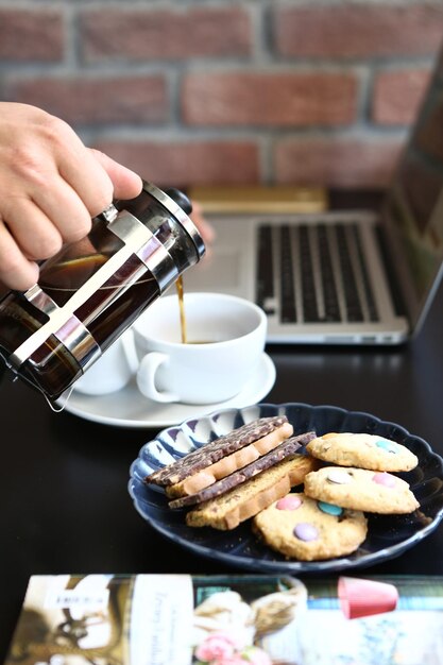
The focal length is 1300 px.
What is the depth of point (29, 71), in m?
1.526
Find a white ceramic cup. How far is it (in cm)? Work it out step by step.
Pixel: (200, 359)
Endpoints: (138, 368), (266, 326)
Span in pixels = sqrt((266 - 138)^2 + (368 - 326)^2) = 135 px
True span: about 9.8 cm
Distance from the camera = focal length * true span / span in pixels = 1300 * 9.8 / 135 = 94.4 cm
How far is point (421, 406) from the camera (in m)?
0.981
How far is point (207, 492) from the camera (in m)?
0.793
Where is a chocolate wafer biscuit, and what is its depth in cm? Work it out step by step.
Pixel: (245, 472)
Endpoints: (170, 507), (314, 435)
Span in pixels = sqrt((314 - 170)^2 + (507 - 435)^2) = 161 px
True span: about 10.2 cm
Distance from the camera = focal length * true span / span in pixels = 1300 * 10.2 / 161 = 82.4 cm
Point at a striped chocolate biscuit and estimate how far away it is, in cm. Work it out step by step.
Pixel: (216, 450)
Endpoints: (147, 482), (285, 416)
Span in pixels = sqrt((285 - 147)^2 + (482 - 416)^2) = 153 px
True span: about 9.8 cm
Distance from the camera = focal length * true span / span in pixels = 1300 * 9.8 / 153 = 83.3 cm
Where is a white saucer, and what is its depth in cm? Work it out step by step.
Pixel: (163, 413)
Endpoints: (65, 409), (273, 384)
Span in pixels = sqrt((273 - 65)^2 + (409 - 384)^2) = 209 px
True span: about 15.5 cm
Distance from the camera = focal length * true span / span in pixels = 1300 * 15.5 / 209 = 96.4 cm
